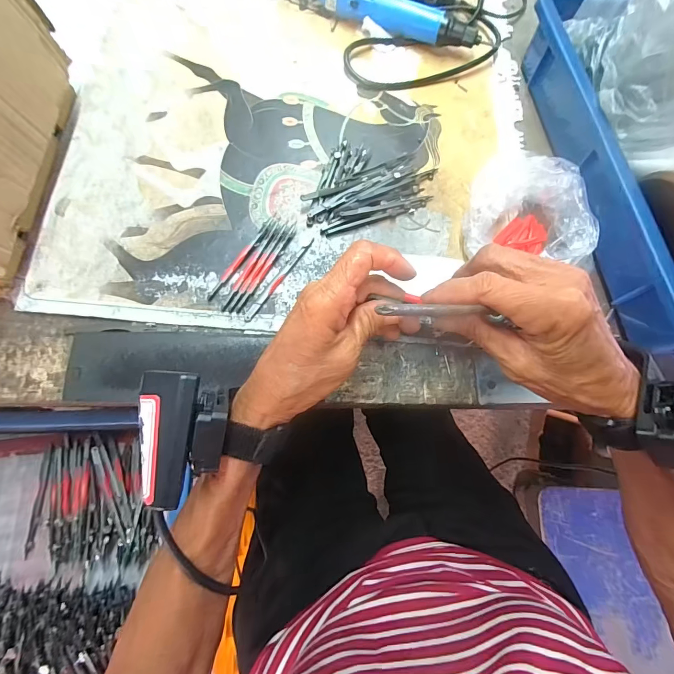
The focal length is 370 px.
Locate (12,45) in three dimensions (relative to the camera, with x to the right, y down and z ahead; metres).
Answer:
(-0.277, -0.250, 0.310)

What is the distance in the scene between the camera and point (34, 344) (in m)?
0.33

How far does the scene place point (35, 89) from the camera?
33.1 cm

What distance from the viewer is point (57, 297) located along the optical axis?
33.7 centimetres

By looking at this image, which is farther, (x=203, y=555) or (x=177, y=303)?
(x=177, y=303)

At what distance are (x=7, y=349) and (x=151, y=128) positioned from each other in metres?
0.26

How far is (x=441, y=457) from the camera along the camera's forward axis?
1.651 feet

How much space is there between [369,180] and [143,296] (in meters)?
0.25

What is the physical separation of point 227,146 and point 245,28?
18.7 centimetres

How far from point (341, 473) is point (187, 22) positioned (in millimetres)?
595

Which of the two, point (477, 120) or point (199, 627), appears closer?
point (199, 627)

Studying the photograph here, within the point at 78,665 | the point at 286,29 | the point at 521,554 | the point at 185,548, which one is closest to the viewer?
the point at 185,548

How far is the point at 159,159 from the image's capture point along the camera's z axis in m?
0.39

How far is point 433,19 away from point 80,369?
0.55 meters

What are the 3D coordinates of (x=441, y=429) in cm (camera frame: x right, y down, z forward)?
(14.9, 13.0, 52.4)

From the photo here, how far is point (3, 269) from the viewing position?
308 millimetres

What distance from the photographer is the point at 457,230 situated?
38.6cm

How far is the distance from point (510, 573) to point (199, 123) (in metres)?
0.55

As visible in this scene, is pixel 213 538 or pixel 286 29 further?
pixel 286 29

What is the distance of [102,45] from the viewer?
42.3 centimetres

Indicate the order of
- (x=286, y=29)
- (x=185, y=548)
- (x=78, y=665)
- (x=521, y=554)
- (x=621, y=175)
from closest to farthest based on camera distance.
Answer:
(x=185, y=548) < (x=78, y=665) < (x=621, y=175) < (x=521, y=554) < (x=286, y=29)

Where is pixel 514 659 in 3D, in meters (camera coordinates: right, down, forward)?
(0.112, 0.201, 0.238)

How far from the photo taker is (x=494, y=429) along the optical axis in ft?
3.13
